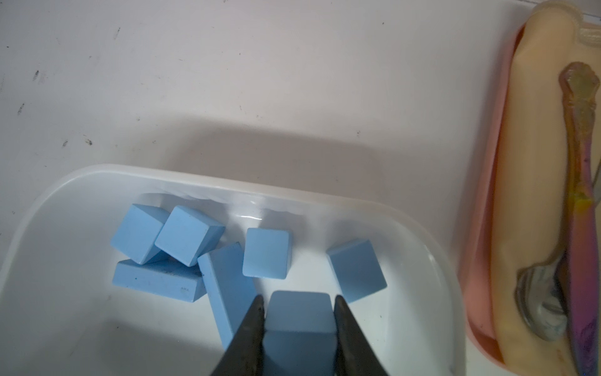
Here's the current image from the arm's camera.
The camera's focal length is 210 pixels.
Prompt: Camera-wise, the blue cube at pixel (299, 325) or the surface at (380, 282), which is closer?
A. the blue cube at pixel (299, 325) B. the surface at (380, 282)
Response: A.

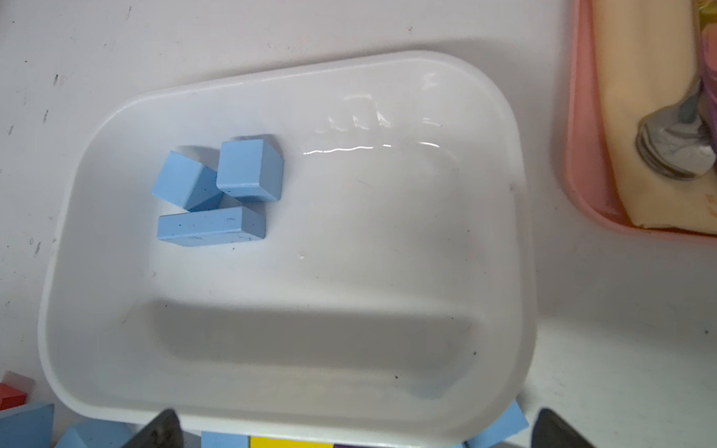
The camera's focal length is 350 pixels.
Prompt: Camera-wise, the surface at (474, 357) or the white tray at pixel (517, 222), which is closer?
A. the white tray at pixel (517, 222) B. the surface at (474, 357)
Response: A.

